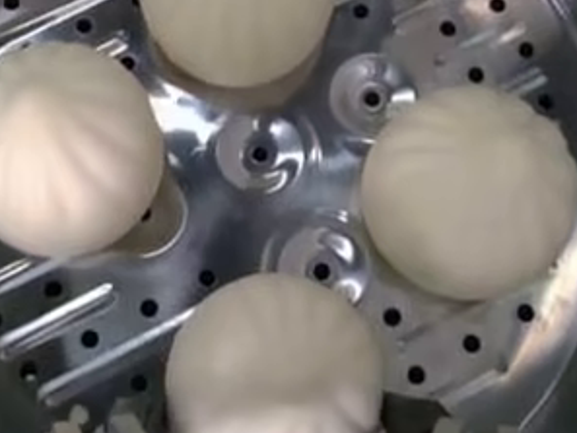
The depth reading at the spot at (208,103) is 10 in.
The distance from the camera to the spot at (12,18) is 10 in.
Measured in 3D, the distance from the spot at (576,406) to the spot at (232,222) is 5 in.
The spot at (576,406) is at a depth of 9 in.
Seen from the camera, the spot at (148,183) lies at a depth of 9 in.
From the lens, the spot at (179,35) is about 9 in away.
